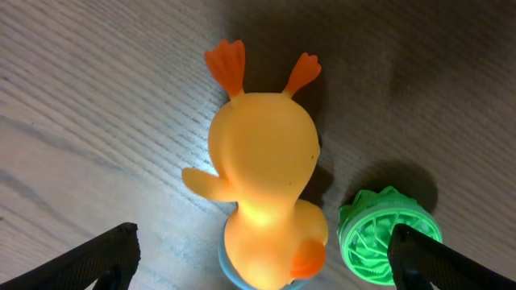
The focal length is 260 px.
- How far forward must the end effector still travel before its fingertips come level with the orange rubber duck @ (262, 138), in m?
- About 0.024 meters, forward only.
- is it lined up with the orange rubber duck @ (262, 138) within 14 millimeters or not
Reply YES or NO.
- NO
